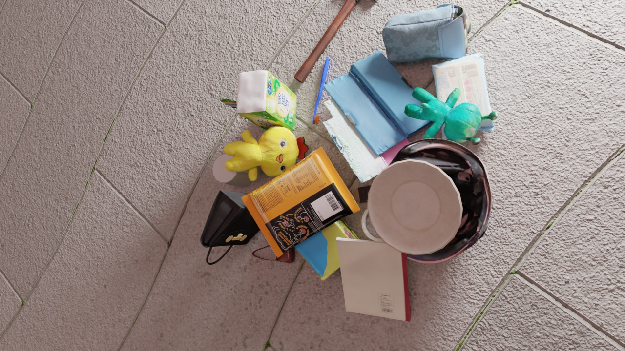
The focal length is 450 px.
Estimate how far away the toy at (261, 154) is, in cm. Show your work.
Edges: (225, 162), (307, 150)
True size: about 20.6 cm
Size in pixels = sqrt((307 - 225)^2 + (162 - 150)^2) = 83 px
Distance from the camera = focal length * true size / size in pixels = 450 * 20.6 / 83 = 111.7 cm
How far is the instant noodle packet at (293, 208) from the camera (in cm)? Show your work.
Edges: (258, 227), (341, 177)
True size: about 21.5 cm
Size in pixels = sqrt((341 - 258)^2 + (227 - 177)^2) = 97 px
Distance from the camera = focal length * true size / size in pixels = 450 * 21.5 / 97 = 99.7 cm
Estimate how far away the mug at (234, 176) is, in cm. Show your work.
Edges: (212, 171), (247, 171)
True size: about 9.2 cm
Size in pixels = 247 - 212 = 35 px
Distance from the camera = focal length * true size / size in pixels = 450 * 9.2 / 35 = 118.3 cm
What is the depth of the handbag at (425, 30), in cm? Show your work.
Edges: (382, 36), (470, 29)
True size: about 20.3 cm
Size in pixels = sqrt((470 - 382)^2 + (36 - 29)^2) = 88 px
Distance from the camera = focal length * true size / size in pixels = 450 * 20.3 / 88 = 103.8 cm
